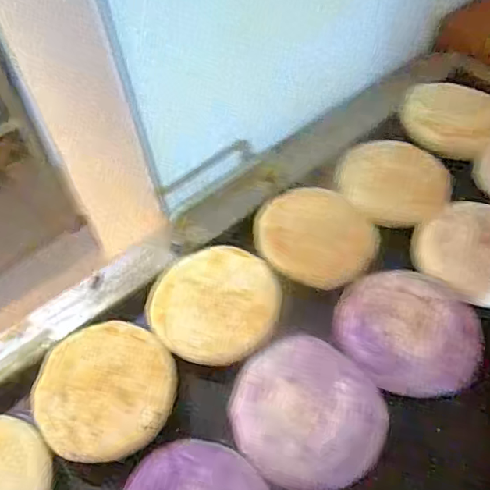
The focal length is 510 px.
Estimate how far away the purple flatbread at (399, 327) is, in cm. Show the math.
Opposite edges: (332, 333), (482, 333)
Real size ~ 11.7 cm
Size in the image = 482 - 332 = 150 px
Depth = focal length * real size / size in the image = 510 * 11.7 / 150 = 39.8 cm
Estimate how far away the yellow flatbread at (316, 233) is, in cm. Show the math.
Opposite edges: (253, 238), (380, 238)
Real size ~ 11.2 cm
Size in the image = 380 - 253 = 127 px
Depth = focal length * real size / size in the image = 510 * 11.2 / 127 = 45.0 cm
